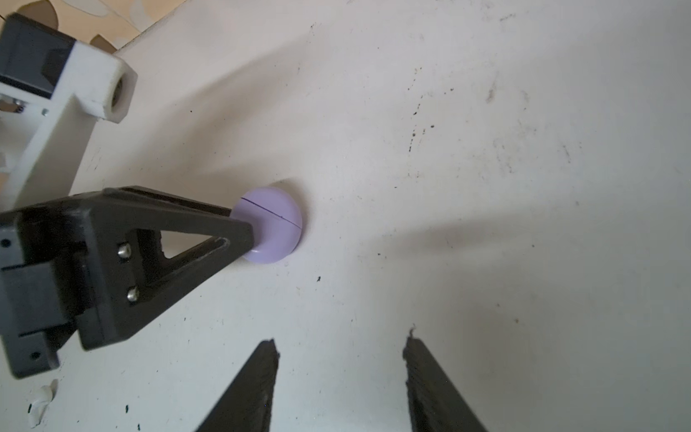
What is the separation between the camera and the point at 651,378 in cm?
11.4

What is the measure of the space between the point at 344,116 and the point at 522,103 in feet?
0.39

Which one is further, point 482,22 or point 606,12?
point 482,22

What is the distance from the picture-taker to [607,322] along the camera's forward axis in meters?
0.12

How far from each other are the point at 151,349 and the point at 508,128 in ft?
1.00

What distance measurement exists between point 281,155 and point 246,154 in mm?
43

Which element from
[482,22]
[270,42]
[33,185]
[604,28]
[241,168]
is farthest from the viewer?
[270,42]

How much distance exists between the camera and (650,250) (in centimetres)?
12.3

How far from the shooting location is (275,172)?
0.23m

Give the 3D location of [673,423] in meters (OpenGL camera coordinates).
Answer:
(0.118, -0.070, -0.109)

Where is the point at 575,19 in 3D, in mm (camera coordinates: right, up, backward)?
(137, 111, -163)

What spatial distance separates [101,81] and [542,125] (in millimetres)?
232

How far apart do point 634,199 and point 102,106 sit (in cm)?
25.7

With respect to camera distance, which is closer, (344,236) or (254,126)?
(344,236)

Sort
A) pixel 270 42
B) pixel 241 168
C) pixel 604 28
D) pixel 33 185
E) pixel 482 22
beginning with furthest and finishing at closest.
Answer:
pixel 270 42, pixel 241 168, pixel 482 22, pixel 604 28, pixel 33 185

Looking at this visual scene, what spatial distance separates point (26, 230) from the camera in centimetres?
11.3

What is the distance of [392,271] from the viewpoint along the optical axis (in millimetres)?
168

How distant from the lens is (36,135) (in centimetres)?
12.5

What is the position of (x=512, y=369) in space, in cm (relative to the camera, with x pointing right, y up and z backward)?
(7.5, -6.4, -13.3)

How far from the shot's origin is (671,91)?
0.13 metres

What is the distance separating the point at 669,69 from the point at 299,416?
257 millimetres

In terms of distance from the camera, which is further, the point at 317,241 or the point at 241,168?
the point at 241,168

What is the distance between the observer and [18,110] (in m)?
0.13
